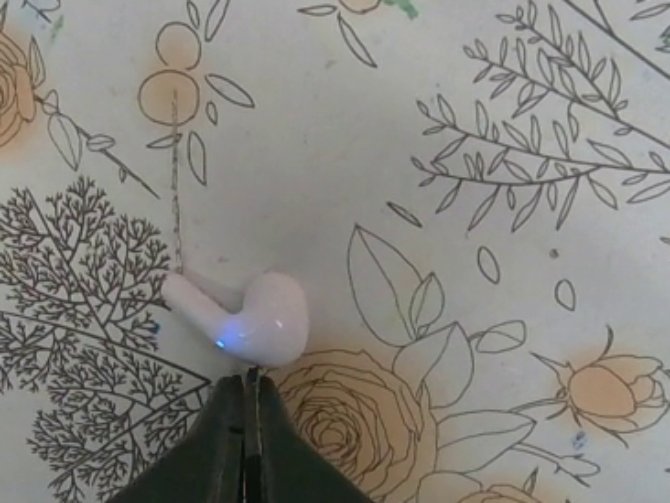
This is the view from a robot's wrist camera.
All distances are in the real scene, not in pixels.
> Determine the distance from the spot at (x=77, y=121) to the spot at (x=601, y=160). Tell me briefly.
It comes to 10.3 cm.
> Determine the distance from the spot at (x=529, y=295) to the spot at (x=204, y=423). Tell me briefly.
It comes to 6.9 cm.
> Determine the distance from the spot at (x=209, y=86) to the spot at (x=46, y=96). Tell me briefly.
It comes to 3.5 cm.
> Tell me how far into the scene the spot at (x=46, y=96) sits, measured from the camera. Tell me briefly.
Looks like 14.6 cm.
